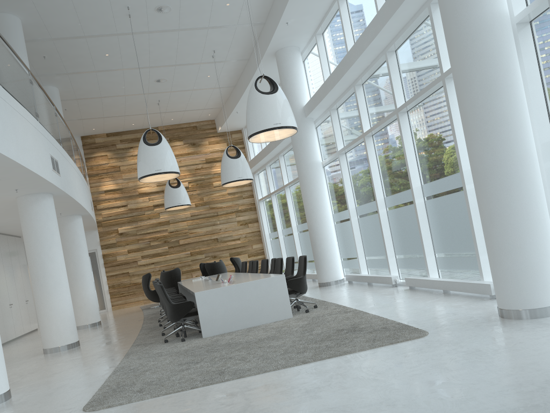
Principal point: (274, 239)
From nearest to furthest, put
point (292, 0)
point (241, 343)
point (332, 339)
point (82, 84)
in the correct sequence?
point (332, 339)
point (241, 343)
point (292, 0)
point (82, 84)

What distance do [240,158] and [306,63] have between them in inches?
124

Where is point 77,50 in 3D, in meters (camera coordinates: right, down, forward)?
(-4.72, -4.51, 11.40)

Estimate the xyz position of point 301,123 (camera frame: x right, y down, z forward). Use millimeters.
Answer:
(660, -2924, 12063)

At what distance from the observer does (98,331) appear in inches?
454

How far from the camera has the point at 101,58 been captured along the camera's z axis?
12.0 m

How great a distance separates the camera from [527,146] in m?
4.89

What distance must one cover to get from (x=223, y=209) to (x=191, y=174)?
188cm

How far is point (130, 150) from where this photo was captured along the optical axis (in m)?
18.4

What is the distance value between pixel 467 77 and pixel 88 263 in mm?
11124

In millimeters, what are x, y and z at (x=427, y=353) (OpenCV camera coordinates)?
(1397, 1036, 4354)

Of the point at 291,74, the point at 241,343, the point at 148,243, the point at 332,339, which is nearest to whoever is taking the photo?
the point at 332,339

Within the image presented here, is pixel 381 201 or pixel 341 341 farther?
pixel 381 201

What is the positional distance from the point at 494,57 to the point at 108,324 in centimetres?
1139

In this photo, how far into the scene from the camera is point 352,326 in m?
6.17

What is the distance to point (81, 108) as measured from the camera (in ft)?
49.8

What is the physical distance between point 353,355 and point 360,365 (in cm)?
39

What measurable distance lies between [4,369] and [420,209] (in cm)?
670

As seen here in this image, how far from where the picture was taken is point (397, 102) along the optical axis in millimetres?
8357

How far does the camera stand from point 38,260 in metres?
9.19

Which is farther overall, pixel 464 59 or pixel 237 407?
pixel 464 59

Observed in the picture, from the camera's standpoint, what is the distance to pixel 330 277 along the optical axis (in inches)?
472

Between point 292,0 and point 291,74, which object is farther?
point 291,74
